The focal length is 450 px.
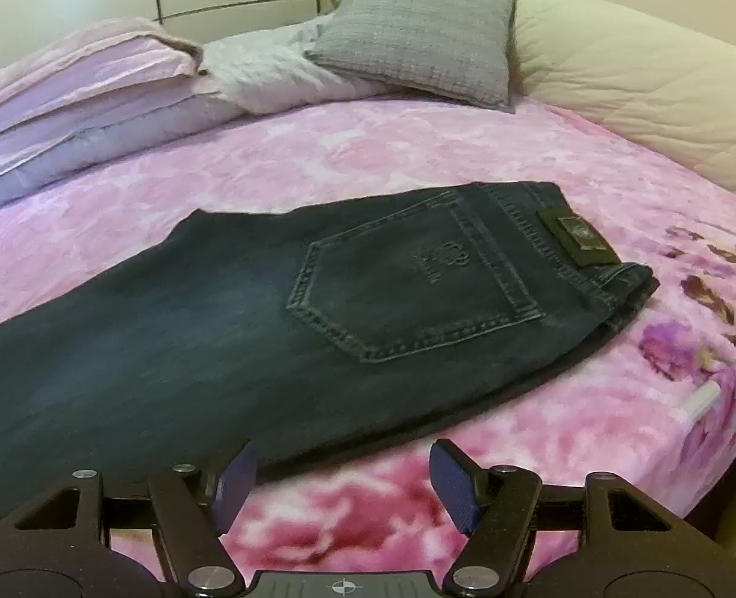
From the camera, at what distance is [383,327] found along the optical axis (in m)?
0.287

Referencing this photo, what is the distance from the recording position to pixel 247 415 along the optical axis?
0.767 feet

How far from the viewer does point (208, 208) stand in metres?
0.495

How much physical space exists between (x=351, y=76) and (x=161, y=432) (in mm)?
770

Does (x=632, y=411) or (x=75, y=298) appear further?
(x=75, y=298)

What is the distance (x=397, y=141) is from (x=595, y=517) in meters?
0.628

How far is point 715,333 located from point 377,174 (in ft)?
1.351

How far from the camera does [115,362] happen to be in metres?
0.271

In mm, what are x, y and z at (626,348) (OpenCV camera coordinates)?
(184, 32, 279)

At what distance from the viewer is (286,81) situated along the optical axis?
2.423 feet

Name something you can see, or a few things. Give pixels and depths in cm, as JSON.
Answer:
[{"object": "pants", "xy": [200, 333], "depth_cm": 29.2}, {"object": "back pocket", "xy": [405, 291], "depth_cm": 31.1}, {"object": "pink floral bed", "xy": [405, 129], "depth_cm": 67.8}, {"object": "dark patch label", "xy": [579, 237], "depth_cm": 34.7}, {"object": "grey cushion", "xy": [423, 32], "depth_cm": 74.9}]

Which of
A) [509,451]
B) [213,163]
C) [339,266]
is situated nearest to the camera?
[509,451]

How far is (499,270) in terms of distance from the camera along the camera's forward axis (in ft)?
1.039

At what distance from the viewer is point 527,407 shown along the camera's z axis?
0.799 ft

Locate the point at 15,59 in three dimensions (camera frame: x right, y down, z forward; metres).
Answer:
(-1.532, -1.123, 1.309)

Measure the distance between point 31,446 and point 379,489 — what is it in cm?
21.6

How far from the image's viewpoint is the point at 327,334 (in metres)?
0.284

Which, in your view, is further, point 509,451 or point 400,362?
point 400,362
